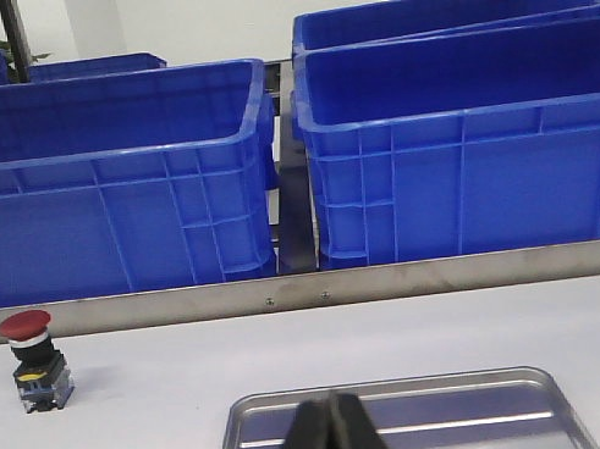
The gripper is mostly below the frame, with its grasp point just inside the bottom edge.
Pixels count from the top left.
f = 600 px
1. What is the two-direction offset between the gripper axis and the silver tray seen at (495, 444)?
It's 0.110 m right and 0.168 m down in the gripper's frame.
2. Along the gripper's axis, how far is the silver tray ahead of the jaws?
The silver tray is 0.234 m ahead.
